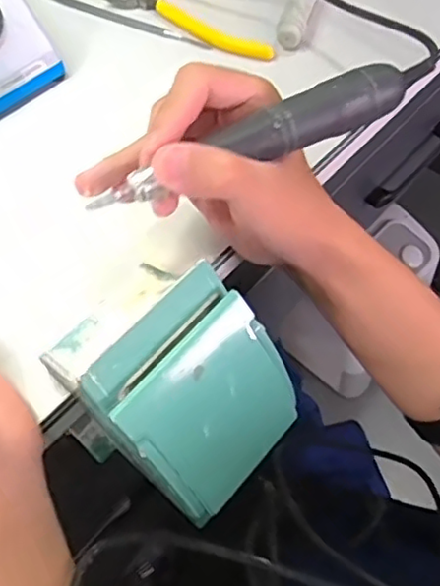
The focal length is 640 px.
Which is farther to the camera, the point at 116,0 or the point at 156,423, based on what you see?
the point at 116,0

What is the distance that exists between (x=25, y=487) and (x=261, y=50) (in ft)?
1.061

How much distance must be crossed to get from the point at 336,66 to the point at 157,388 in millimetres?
290

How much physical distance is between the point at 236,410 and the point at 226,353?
0.096 ft

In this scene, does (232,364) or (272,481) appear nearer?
(232,364)

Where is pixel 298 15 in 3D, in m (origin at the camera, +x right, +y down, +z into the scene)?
(0.056, -0.198, 0.444)

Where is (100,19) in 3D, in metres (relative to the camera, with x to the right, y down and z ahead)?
(-0.092, -0.213, 0.490)

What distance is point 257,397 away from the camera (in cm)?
30.0

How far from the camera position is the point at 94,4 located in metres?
0.500

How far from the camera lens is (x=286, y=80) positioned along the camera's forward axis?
0.453m

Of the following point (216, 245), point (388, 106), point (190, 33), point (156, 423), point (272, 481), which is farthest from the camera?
point (190, 33)

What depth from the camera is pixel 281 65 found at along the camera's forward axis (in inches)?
17.79

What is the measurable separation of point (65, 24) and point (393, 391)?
0.363m

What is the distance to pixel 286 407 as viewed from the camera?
32.3cm

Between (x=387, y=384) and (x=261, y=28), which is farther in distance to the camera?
(x=261, y=28)

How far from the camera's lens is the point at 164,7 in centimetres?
48.2

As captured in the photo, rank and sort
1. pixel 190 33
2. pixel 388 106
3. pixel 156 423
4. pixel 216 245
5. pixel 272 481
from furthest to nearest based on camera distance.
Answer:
pixel 190 33
pixel 272 481
pixel 216 245
pixel 388 106
pixel 156 423

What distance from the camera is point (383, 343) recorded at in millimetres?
369

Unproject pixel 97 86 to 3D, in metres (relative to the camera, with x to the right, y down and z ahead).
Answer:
(-0.087, -0.149, 0.457)

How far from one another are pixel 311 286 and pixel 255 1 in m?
0.251

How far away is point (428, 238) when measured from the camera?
1021 mm

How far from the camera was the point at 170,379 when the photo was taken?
0.883 ft

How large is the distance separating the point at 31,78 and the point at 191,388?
276 mm
